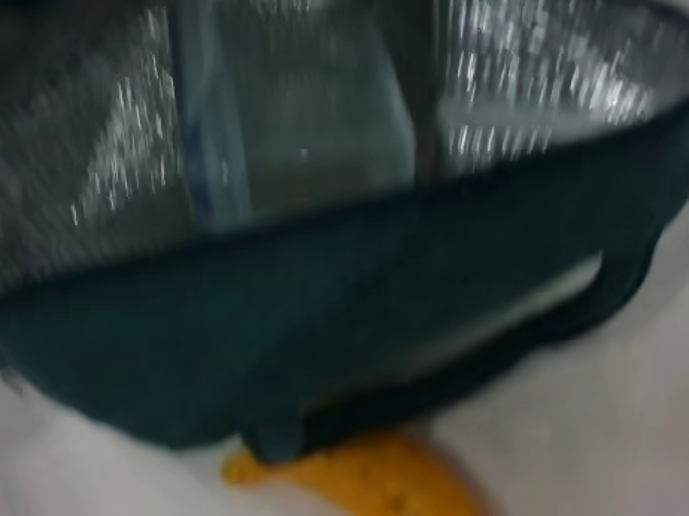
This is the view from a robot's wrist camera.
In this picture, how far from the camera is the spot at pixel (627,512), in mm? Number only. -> 314
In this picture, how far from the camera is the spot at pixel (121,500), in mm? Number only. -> 355
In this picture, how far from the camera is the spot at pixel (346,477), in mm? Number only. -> 327
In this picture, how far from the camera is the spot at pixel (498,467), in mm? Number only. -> 329
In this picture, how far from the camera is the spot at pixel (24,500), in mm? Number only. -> 363
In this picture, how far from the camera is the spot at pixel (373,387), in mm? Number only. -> 336
